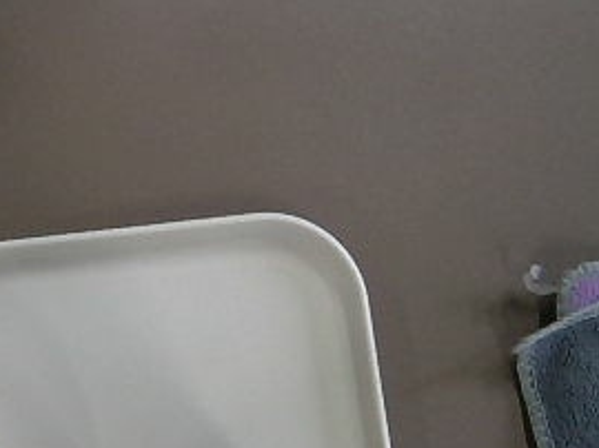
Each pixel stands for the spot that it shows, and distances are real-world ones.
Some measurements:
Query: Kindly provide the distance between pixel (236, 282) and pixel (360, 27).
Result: 108 mm or so.
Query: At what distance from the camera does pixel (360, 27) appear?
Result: I'd estimate 391 mm.
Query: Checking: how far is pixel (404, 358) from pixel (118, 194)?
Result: 117 mm
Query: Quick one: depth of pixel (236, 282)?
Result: 364 mm, roughly.
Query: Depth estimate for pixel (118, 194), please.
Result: Depth: 366 mm.
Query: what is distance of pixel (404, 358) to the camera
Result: Depth: 370 mm.
